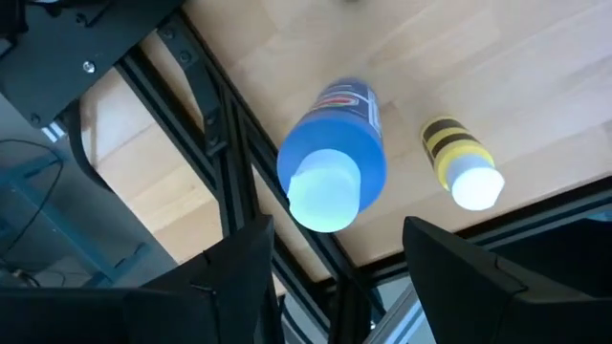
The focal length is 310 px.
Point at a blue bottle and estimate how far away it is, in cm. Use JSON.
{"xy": [332, 161], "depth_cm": 12.4}
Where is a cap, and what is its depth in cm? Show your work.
Location: (326, 180)
Endpoints: (323, 149), (323, 231)
Size in the image = 231 - 149 = 82 px
Actual size ~ 3.4 cm
Depth = focal length * actual size / size in the image = 310 * 3.4 / 82 = 12.9 cm
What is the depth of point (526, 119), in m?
0.241
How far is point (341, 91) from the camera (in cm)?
19.5
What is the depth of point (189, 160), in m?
0.285
